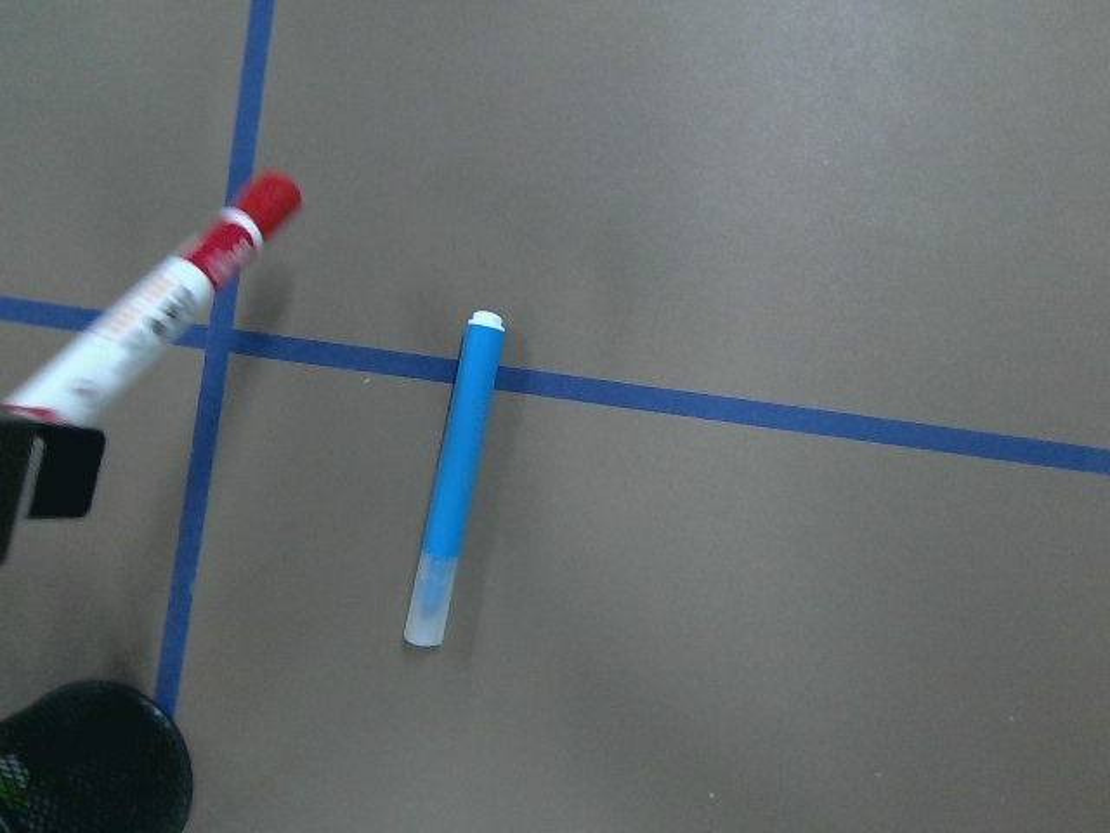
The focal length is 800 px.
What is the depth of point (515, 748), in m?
0.33
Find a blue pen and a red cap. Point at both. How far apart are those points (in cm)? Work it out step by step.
Blue pen: at (483, 339), depth ≈ 31.6 cm
Red cap: at (267, 200), depth ≈ 26.9 cm
Offset across the image ≈ 8.0 cm
Depth offset = 31.6 − 26.9 = 4.7 cm
Straight-line distance = √(offset across the image² + depth offset²) = √(8.0² + 4.7²) = 9.3 cm
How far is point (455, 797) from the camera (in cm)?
32.5
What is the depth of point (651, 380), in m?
0.33
